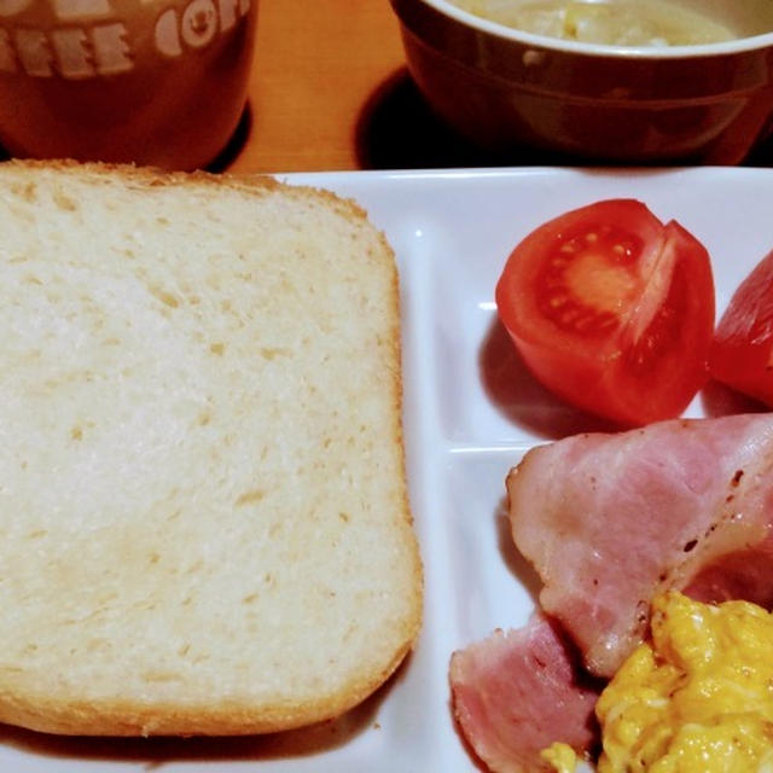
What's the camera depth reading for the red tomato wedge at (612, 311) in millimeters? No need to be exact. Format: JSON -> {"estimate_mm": 379}
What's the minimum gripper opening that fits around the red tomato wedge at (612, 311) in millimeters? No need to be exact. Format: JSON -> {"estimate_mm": 52}
